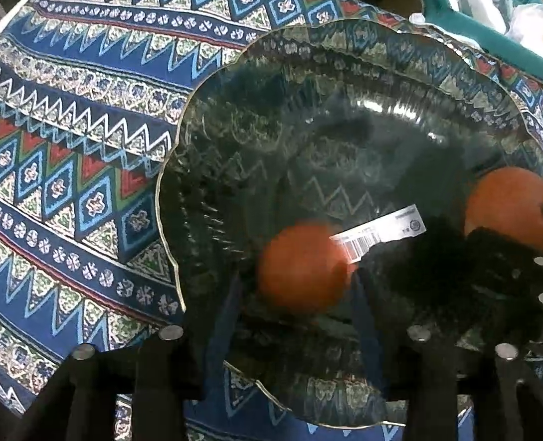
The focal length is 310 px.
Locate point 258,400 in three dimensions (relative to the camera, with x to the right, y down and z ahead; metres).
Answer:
(-0.009, 0.100, 0.148)

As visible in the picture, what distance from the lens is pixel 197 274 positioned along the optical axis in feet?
0.45

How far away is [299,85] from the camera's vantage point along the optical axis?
192 mm

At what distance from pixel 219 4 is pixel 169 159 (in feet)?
0.55

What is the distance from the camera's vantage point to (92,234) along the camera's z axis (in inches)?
6.81

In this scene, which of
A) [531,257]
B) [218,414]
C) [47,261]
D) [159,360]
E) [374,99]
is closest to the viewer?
[159,360]

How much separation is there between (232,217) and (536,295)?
15.5 cm

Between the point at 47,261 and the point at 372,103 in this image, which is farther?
the point at 372,103

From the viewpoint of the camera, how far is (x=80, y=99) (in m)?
0.20

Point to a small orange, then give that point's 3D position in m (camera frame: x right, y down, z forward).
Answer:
(303,269), at (0.012, 0.018, 0.112)

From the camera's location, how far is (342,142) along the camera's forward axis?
7.87 inches

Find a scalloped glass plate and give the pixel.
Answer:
(245, 98)

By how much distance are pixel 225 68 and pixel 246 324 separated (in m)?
0.14

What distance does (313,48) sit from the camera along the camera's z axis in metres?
0.18

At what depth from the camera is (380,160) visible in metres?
0.20

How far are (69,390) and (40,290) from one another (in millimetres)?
140

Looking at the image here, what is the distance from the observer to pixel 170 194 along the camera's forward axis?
0.14m

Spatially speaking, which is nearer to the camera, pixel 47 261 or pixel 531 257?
pixel 531 257

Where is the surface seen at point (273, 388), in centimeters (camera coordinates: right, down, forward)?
(0.0, 7.6, 12.2)
